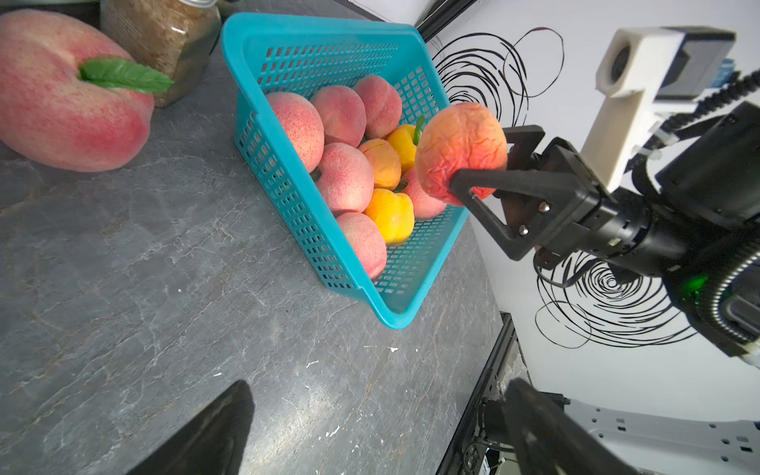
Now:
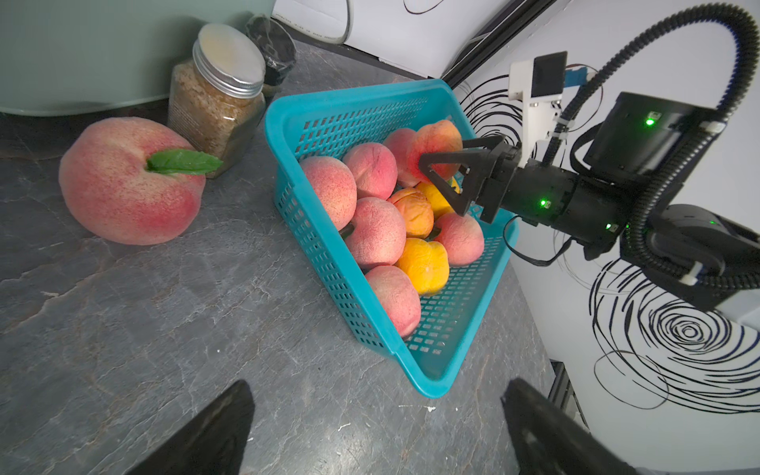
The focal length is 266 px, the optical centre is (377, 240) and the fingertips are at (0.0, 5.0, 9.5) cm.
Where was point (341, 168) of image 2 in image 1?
[307, 107]
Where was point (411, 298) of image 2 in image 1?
[377, 243]
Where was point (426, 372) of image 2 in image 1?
[391, 308]
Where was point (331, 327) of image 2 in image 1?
[298, 273]
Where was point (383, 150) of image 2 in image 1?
[352, 95]
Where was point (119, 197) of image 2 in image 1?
[48, 105]
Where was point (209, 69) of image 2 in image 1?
out of view
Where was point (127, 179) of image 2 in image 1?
[56, 85]
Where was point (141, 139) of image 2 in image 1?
[69, 40]
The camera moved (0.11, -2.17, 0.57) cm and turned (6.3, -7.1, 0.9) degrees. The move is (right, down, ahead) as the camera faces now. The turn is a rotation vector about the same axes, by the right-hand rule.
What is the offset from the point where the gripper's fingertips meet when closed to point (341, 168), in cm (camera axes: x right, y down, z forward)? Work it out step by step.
Match in image 1: (307, 107)
Lens distortion: small, but non-square pixels can throw off triangulation
Depth by eye ≈ 26.2 cm
Right of the camera ≈ -3.5 cm
Down from the camera ≈ -6.6 cm
From the fingertips = (right, down, depth) - fingertips = (-3.5, -6.6, 26.2) - (0.0, 5.0, 9.5) = (-3.5, -11.6, 16.7) cm
Is that point where the fingertips would close? no
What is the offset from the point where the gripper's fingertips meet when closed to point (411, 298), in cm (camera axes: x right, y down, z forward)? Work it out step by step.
Match in image 1: (377, 243)
Lens distortion: small, but non-square pixels can throw off triangulation
Depth by eye ≈ 26.8 cm
Right of the camera ≈ 3.4 cm
Down from the camera ≈ 5.5 cm
From the fingertips = (right, down, depth) - fingertips = (3.4, 5.5, 26.8) - (0.0, 5.0, 9.5) = (3.4, 0.5, 17.3) cm
Is that point where the fingertips would close? no
